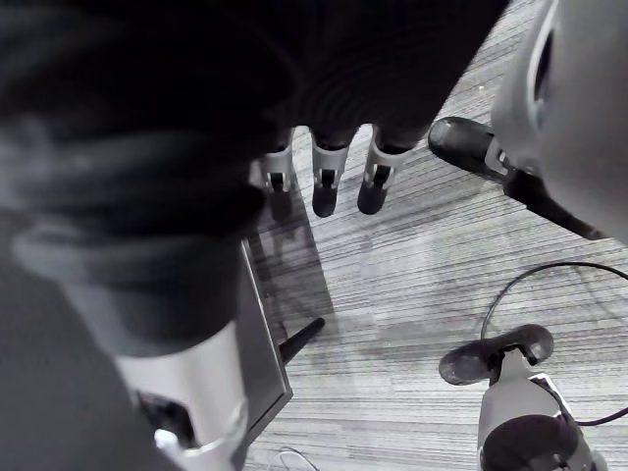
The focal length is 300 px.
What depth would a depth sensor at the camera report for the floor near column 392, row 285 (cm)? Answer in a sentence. The estimated depth of the floor near column 392, row 285 from the camera is 61.9 cm.
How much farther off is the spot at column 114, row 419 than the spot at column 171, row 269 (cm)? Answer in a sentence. The difference in camera distance, the spot at column 114, row 419 minus the spot at column 171, row 269, is 20.8 cm.
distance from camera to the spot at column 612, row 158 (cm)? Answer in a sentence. The depth of the spot at column 612, row 158 is 9.7 cm.
